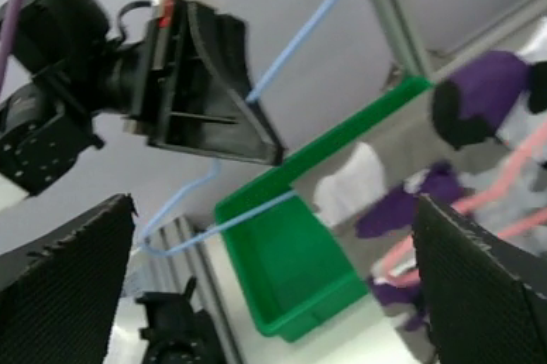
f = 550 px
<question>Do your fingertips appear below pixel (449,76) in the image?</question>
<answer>yes</answer>
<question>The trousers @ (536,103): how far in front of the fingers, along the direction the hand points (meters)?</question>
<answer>0.193 m</answer>
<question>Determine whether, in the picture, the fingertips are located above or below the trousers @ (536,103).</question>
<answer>below</answer>
